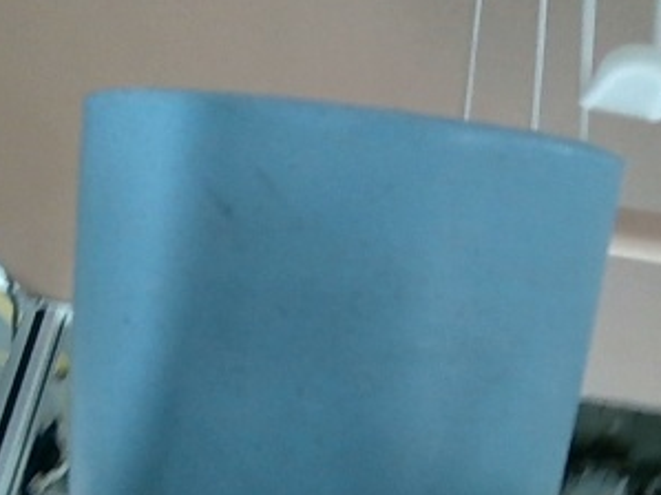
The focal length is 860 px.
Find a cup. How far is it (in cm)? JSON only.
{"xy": [339, 480], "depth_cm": 11.4}
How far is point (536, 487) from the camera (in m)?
0.126
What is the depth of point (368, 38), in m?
0.449
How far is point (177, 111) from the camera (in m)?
0.107
